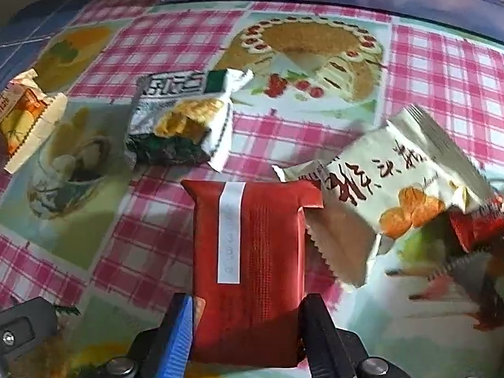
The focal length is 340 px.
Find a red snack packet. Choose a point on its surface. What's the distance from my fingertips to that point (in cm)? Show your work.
Where the fingertips would meet: at (245, 305), depth ≈ 12.9 cm
Red snack packet: at (247, 226), depth ≈ 12.1 cm
Ahead = object depth - fingertip depth = 12.1 - 12.9 = -0.8 cm
Right of the fingertips ≈ 0.1 cm
Down from the fingertips ≈ -3.2 cm
Straight-line distance = sqrt(ahead^2 + right^2 + down^2) = sqrt((-0.8)^2 + 0.1^2 + (-3.2)^2) = 3.3 cm
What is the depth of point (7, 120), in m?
0.213
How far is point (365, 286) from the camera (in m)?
0.138
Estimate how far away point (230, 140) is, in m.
0.174
